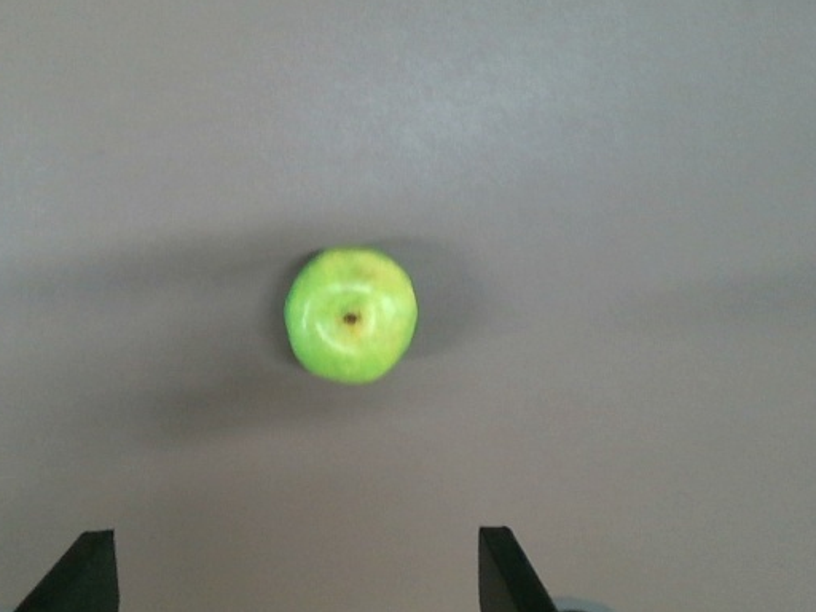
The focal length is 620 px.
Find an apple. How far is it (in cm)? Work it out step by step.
Pixel: (351, 303)
Endpoints: (350, 247), (350, 383)
Span in pixels = 383 - 247 = 136 px
Actual span ≈ 7.6 cm
Distance from the camera = focal length · actual span / span in pixels = 620 · 7.6 / 136 = 34.6 cm
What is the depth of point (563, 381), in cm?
41.1
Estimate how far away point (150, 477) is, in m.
0.43
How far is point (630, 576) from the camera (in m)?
0.44
